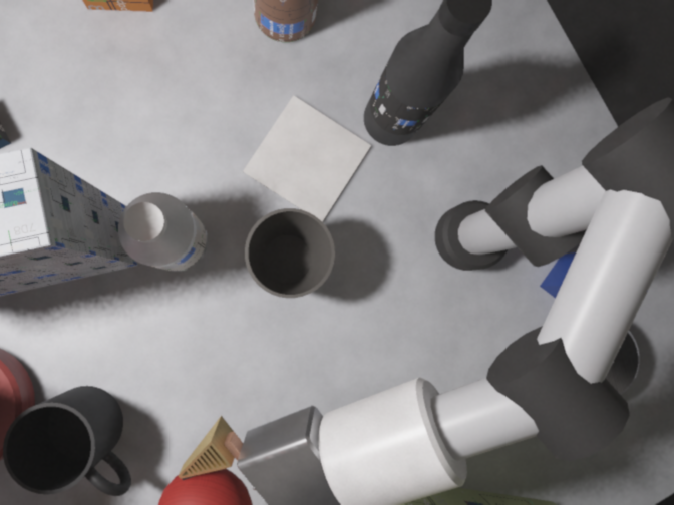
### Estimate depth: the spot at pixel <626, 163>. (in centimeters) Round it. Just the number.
29

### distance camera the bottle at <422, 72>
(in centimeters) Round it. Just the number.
42

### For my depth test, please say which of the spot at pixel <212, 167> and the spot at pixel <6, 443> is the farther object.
spot at pixel <212, 167>

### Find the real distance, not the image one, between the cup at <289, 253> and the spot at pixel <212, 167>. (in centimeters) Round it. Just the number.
12

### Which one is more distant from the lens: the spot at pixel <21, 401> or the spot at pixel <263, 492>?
spot at pixel <21, 401>

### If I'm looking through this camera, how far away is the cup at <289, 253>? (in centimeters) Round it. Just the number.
55

